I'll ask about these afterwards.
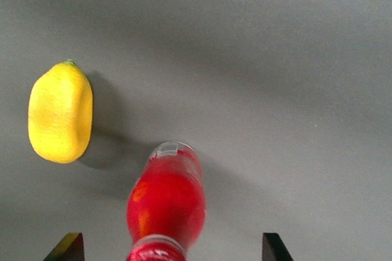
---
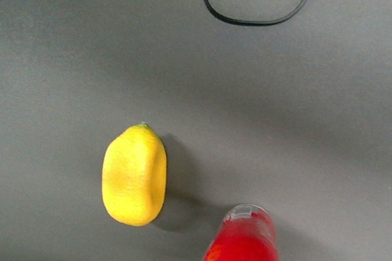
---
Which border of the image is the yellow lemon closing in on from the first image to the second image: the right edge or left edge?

right edge

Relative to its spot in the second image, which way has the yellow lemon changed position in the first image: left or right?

left

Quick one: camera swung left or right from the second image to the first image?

right

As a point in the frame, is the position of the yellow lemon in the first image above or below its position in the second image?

above

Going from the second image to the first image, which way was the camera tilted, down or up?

down

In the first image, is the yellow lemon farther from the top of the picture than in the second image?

no

